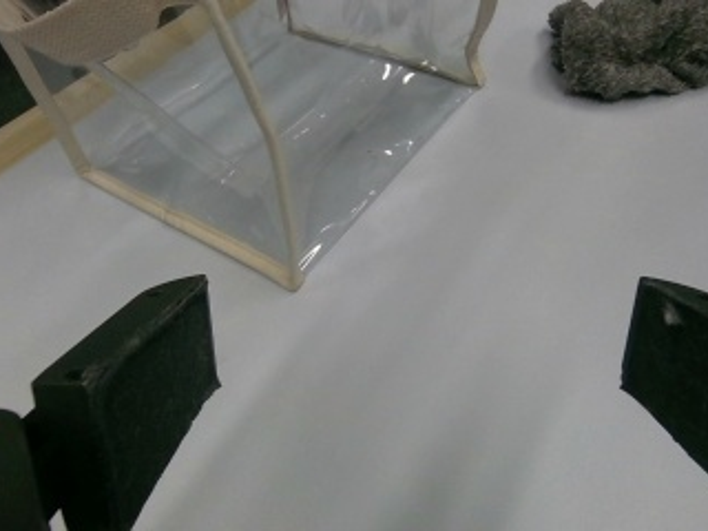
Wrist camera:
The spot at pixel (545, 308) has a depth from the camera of 0.268 meters.
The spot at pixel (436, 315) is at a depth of 0.272 meters.
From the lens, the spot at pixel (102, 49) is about 0.200 meters away.
